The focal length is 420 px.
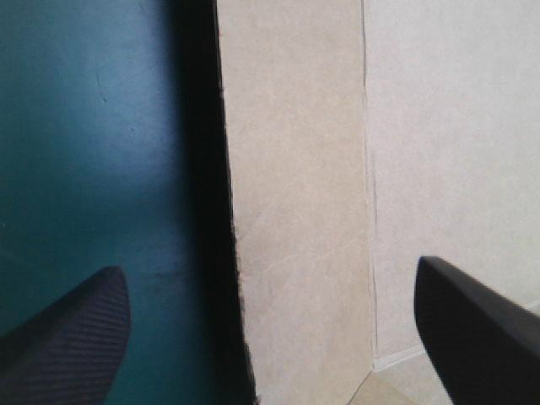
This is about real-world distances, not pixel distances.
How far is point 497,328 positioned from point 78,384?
0.286 ft

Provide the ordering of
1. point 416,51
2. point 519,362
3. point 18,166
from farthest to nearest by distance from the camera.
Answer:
1. point 416,51
2. point 18,166
3. point 519,362

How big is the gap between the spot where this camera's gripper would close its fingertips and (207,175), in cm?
8.6

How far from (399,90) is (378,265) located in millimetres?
100

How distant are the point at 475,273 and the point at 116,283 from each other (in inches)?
9.73

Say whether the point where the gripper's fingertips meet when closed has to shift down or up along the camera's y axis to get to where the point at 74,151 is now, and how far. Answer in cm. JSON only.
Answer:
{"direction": "up", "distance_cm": 4.4}

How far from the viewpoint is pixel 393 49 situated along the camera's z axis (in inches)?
9.09

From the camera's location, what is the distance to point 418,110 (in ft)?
0.797

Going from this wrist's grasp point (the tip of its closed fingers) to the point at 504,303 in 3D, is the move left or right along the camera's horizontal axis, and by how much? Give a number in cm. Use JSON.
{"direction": "right", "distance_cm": 4.9}

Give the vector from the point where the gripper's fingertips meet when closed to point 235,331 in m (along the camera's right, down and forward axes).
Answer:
(-0.017, 0.043, 0.088)

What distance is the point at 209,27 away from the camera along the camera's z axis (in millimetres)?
186

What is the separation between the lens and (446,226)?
0.262m

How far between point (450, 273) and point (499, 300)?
1.4 centimetres

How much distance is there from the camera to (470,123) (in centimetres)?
26.2

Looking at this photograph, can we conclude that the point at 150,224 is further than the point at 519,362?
Yes

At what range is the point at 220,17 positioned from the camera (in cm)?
17.1

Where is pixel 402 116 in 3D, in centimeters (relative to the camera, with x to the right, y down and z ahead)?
(7.7, -3.7, 23.8)

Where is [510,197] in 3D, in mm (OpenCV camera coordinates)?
(166, 11, 286)

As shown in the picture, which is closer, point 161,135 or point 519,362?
point 519,362

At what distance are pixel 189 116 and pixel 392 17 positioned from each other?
126mm

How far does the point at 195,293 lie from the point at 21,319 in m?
0.070

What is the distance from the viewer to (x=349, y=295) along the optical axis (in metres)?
0.225

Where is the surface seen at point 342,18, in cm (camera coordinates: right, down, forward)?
(3.8, -8.3, 21.3)

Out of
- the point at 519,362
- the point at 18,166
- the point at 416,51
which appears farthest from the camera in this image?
the point at 416,51

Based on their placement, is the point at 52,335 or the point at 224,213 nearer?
the point at 52,335

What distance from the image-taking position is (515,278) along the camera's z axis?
0.977 ft

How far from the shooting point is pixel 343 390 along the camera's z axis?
0.225 metres
